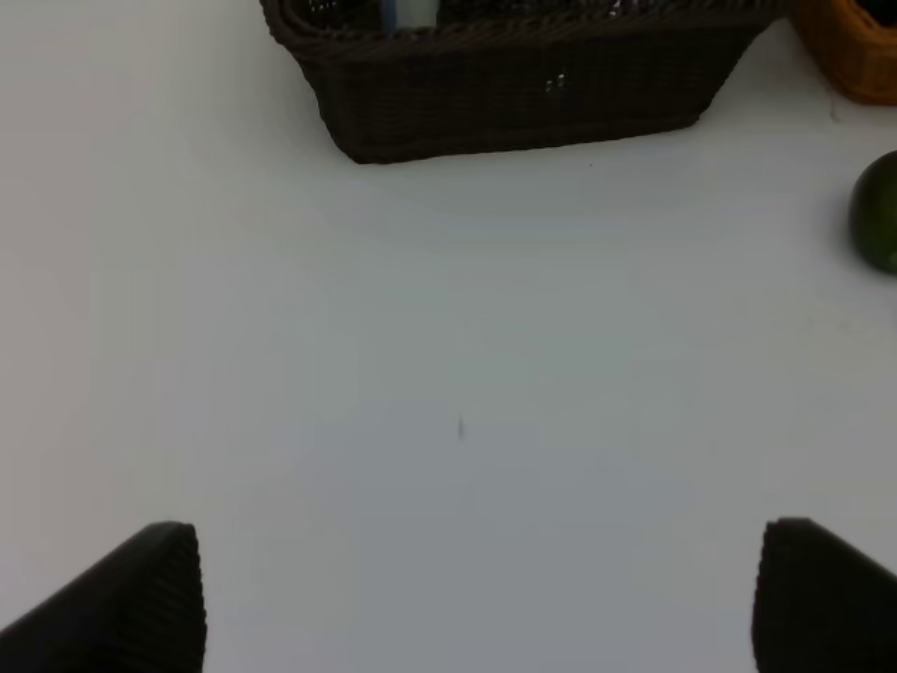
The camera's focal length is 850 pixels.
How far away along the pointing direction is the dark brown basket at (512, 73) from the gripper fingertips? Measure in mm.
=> around 400 mm
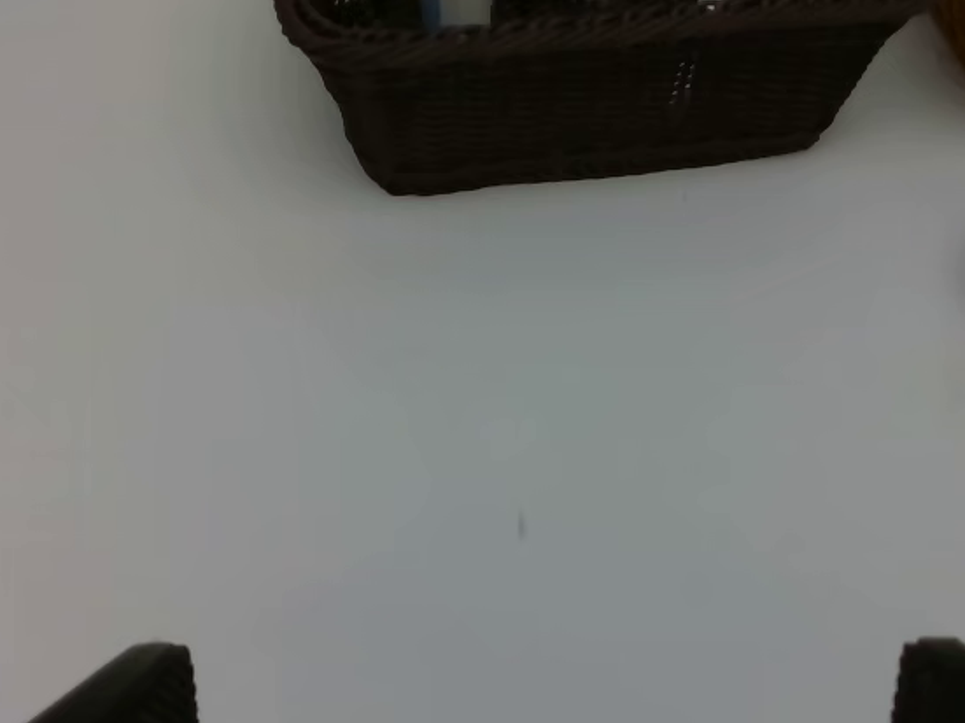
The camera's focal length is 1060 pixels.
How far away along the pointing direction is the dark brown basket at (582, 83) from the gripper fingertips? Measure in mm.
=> around 399 mm
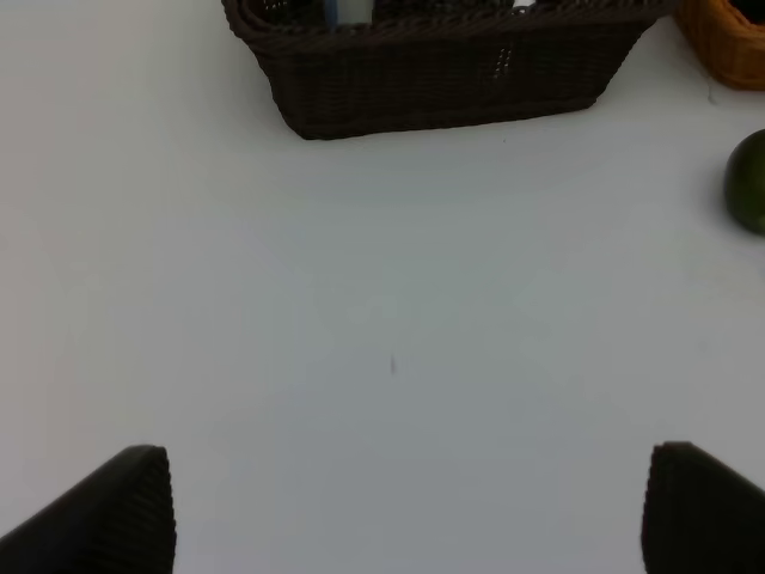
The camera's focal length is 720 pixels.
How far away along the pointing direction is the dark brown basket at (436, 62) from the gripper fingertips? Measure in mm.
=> around 400 mm
